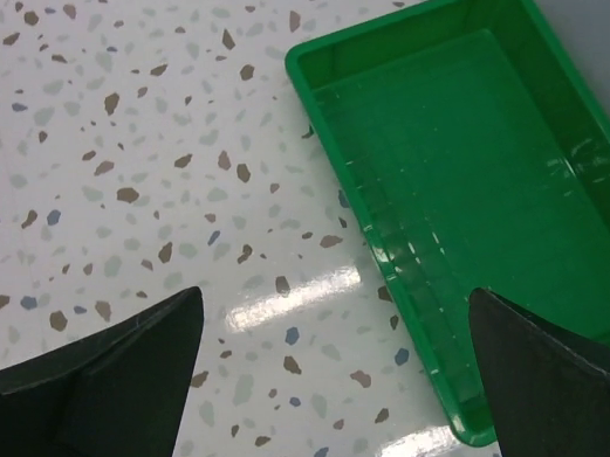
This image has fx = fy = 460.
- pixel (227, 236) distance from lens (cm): 44.1
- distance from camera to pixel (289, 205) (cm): 44.7
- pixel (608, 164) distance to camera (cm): 39.5
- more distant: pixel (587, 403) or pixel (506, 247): pixel (506, 247)
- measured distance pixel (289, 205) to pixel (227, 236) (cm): 6.6
